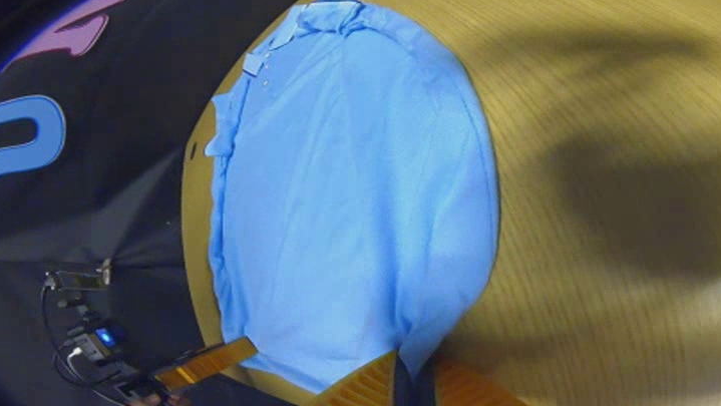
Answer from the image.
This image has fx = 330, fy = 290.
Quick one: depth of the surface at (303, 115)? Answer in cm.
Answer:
30.3 centimeters
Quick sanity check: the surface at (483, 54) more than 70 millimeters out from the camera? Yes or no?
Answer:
yes
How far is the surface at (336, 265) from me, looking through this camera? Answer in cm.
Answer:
22.8 centimeters
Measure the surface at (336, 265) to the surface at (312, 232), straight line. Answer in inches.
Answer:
1.7 inches
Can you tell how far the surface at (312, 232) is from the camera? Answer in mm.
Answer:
258 millimeters
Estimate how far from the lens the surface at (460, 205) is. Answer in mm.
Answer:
155 millimeters
